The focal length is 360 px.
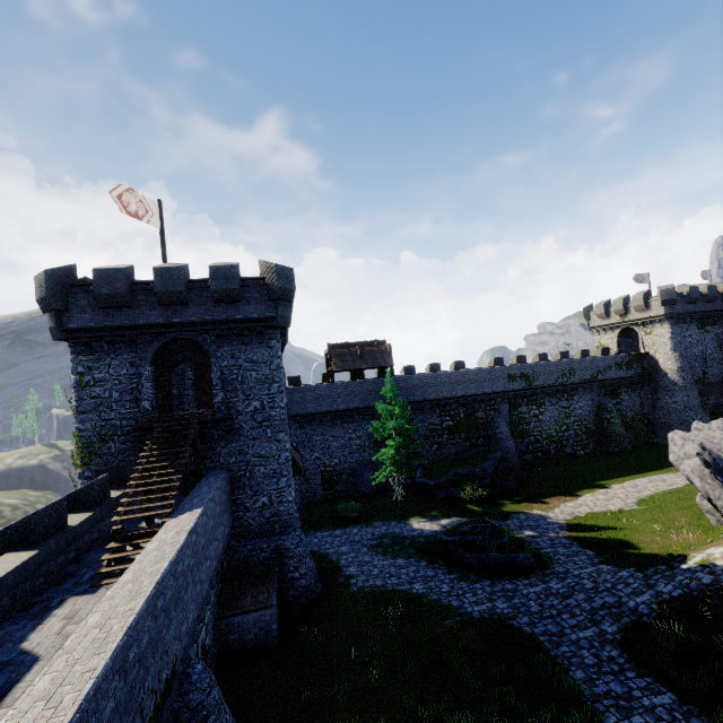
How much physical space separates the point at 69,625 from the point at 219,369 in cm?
1175

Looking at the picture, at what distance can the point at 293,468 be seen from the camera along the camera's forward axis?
21203mm

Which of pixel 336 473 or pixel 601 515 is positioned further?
pixel 336 473

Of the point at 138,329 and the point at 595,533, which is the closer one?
the point at 138,329

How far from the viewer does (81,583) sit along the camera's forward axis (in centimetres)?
1017

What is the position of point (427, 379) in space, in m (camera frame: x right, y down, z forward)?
(6.49, 1.72, 35.50)

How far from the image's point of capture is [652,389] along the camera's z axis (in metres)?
41.5

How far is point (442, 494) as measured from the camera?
29.3 metres

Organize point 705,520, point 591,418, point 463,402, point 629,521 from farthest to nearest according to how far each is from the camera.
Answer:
point 591,418
point 463,402
point 629,521
point 705,520

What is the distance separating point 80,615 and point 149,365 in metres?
11.6

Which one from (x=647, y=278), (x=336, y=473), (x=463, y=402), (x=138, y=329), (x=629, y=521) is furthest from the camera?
(x=647, y=278)

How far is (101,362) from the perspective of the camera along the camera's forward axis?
17.5 m

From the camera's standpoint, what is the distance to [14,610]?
901 cm

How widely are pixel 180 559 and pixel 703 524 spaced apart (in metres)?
26.1

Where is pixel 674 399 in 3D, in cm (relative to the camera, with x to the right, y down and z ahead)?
(3350, 404, 3862)

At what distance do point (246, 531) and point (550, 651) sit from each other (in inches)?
548

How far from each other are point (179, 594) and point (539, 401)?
124 feet

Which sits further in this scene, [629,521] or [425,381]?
[425,381]

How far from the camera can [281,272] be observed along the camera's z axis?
739 inches

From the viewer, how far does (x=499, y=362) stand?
4206 cm

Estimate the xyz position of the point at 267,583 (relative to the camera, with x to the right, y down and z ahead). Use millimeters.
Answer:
(-4436, 10439, 17000)

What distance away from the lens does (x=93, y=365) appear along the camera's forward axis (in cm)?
1741

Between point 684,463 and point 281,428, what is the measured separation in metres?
20.9
